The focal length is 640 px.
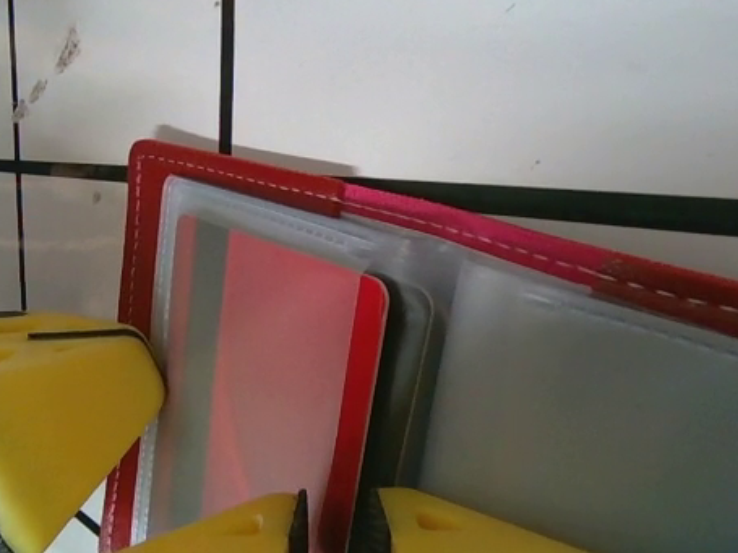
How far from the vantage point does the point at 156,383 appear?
0.13 meters

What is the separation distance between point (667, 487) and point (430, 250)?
41 mm

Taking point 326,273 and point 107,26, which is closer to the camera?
point 326,273

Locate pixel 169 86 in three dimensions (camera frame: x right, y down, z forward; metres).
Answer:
(-0.042, -0.040, 0.132)

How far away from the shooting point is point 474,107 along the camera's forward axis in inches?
3.46

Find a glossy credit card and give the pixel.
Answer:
(270, 378)

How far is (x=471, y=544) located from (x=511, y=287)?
0.03m

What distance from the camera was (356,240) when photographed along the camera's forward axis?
97 millimetres

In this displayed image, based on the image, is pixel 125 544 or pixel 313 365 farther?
pixel 125 544

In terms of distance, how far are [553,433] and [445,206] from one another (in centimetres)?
3.2

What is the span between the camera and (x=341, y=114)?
0.337ft

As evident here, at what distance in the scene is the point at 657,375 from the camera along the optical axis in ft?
0.24

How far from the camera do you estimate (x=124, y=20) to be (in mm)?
140

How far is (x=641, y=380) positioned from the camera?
0.243 ft

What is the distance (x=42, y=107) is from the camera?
170mm

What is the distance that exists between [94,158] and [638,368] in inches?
5.23

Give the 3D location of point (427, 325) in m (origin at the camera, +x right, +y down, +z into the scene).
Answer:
(0.008, 0.007, 0.091)

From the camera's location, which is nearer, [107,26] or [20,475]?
[20,475]
